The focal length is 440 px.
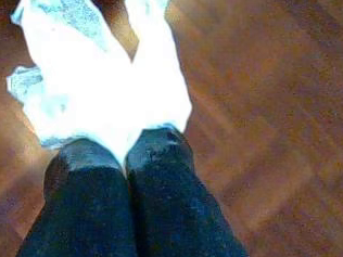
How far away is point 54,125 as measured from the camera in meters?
0.082

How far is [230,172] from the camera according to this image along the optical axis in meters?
0.637

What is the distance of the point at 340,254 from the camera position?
2.129ft

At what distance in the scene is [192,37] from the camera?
0.631 m

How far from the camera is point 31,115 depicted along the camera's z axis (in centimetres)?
8.4

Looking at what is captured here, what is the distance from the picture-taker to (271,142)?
25.27 inches

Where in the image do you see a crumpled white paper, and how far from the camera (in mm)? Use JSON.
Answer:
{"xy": [89, 70], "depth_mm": 95}

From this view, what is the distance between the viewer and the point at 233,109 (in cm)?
63.7

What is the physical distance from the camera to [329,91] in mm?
648

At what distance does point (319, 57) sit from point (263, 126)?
120mm

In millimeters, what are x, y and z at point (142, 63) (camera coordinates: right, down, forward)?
(-7, -15, 101)

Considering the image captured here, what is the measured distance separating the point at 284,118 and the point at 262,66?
0.079 metres

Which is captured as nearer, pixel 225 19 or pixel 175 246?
pixel 175 246

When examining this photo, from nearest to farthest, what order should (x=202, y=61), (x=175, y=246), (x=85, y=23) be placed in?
(x=175, y=246) < (x=85, y=23) < (x=202, y=61)

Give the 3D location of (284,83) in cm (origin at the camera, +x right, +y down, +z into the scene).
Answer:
(15.3, -6.1, 64.3)

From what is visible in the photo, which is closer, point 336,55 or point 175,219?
point 175,219

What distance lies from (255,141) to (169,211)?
592 mm

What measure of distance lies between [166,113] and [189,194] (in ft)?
0.095
